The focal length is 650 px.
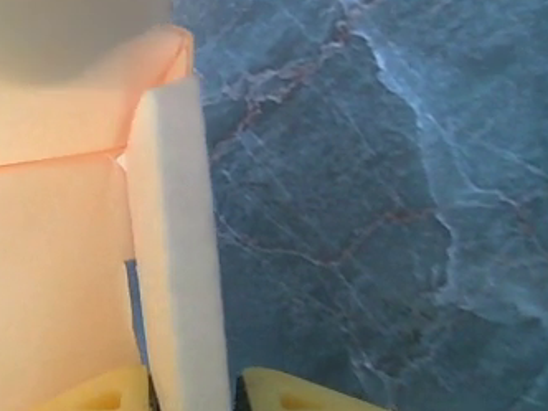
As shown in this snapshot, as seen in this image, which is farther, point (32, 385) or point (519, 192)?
point (32, 385)

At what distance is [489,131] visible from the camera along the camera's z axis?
0.086 meters

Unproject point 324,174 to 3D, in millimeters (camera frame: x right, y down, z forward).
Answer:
(7, -5, 97)

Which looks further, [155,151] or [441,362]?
[441,362]

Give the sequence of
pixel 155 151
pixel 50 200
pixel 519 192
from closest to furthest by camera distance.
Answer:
pixel 155 151 < pixel 519 192 < pixel 50 200

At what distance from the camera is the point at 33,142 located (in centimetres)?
10.6

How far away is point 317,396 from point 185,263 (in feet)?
0.093

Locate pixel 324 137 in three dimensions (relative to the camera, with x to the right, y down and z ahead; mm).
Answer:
(7, -10, 96)

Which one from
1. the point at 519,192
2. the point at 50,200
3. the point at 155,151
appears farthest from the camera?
the point at 50,200

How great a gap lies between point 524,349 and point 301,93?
0.046 meters

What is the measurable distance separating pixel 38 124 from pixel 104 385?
45 mm

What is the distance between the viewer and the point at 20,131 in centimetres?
10.3

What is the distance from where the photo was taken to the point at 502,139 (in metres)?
0.085

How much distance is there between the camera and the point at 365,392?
0.329 feet

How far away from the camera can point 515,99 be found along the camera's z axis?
3.29 inches

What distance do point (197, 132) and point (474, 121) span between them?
0.040 m

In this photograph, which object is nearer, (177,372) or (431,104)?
(177,372)

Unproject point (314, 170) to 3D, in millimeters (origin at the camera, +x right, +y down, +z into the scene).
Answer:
(6, -5, 97)

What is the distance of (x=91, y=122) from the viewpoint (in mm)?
105

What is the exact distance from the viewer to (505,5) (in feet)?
0.268

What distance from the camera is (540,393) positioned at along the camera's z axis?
8.9 centimetres

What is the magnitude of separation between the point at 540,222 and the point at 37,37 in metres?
0.074

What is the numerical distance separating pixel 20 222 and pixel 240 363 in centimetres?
4.5
